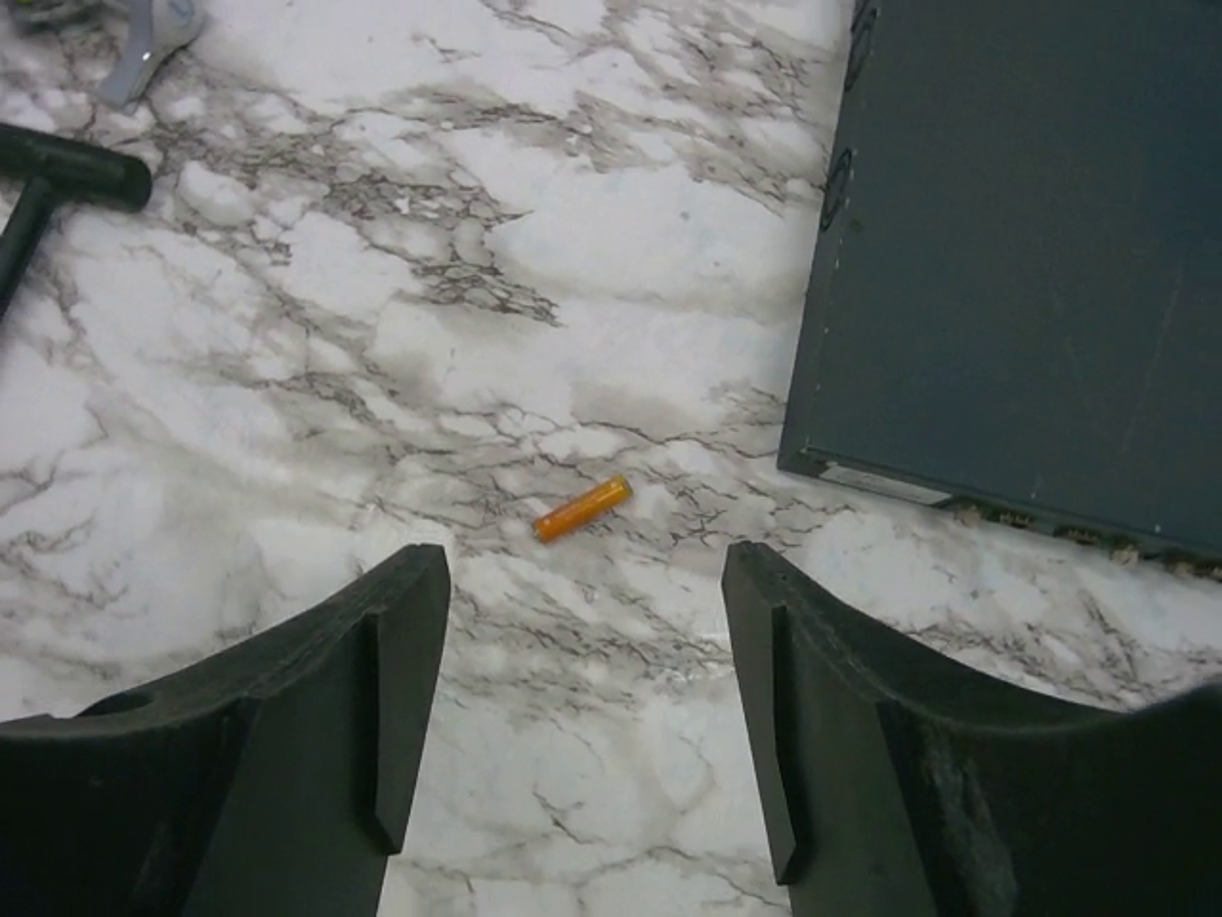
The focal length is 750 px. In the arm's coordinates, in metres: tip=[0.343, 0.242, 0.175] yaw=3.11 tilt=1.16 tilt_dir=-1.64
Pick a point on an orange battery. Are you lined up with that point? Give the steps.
Orange battery: at (613, 491)
Going straight down, the gripper lands at: (572, 623)
Gap right in the image ≈ 0.017 m
Gap up in the image ≈ 0.052 m
Image right, in the arm's axes = (cos(yaw), sin(yaw)) = (cos(3.11), sin(3.11)) = (-1.000, 0.032)
Image up, in the arm's axes = (-sin(yaw), cos(yaw)) = (-0.032, -1.000)
Move = gap right × image right + gap up × image up = 0.017 × (-1.000, 0.032) + 0.052 × (-0.032, -1.000) = (-0.019, -0.051) m
Target = tip + move = (0.343, 0.242) + (-0.019, -0.051) = (0.324, 0.191) m
Length of the move = √((-0.019)² + (-0.051)²) = 0.054 m
Lined up (within 0.02 m)? 0.054 ≥ 0.02, so no
